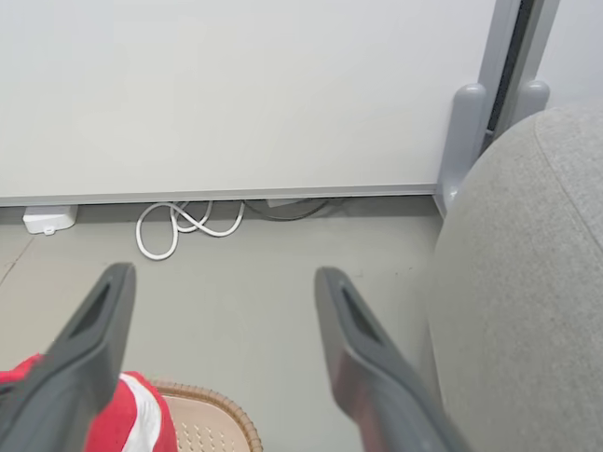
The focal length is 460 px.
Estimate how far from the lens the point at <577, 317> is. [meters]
The camera is 0.261 meters from the point at <577, 317>.
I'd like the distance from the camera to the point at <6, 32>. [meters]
Looks like 0.594 meters.
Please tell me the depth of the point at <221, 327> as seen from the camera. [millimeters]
650 millimeters from the camera.
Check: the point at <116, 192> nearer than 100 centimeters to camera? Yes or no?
yes
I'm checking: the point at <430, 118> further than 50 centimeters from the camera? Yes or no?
yes
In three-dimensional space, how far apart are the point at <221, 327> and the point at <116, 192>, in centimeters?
Straight line: 32.3 centimeters.
